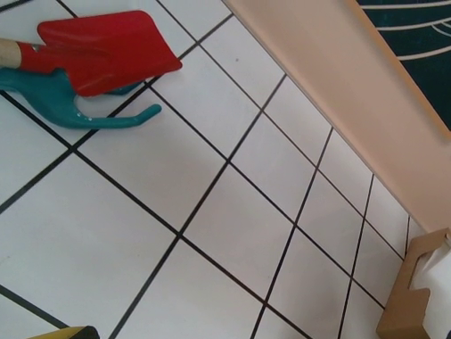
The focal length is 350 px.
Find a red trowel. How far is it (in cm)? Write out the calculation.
Location: (105, 53)
Edges: (6, 66), (167, 46)
Span in pixels = √((167 − 6)² + (66 − 46)²) = 162 px
Real span ≈ 12.1 cm
Depth = focal length × real span / span in pixels = 350 × 12.1 / 162 = 26.1 cm
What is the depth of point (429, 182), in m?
0.568
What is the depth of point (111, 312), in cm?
23.1
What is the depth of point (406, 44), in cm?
44.1
